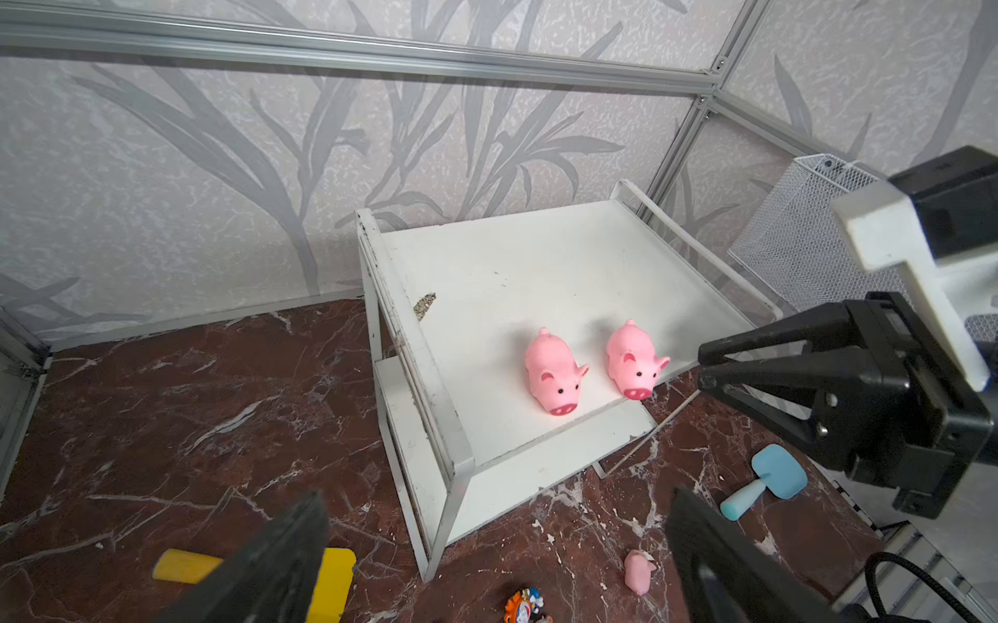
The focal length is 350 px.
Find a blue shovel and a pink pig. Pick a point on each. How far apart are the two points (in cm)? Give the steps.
Blue shovel: pixel (781, 474), depth ≈ 59.0 cm
Pink pig: pixel (635, 366), depth ≈ 22.3 cm
Gap across the image ≈ 45.2 cm
Depth gap = 59.0 - 22.3 = 36.7 cm
Total distance = √(gap across the image² + depth gap²) = √(45.2² + 36.7²) = 58.2 cm
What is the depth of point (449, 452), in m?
0.167
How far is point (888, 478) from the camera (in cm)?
16.9
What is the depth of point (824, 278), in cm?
61.4
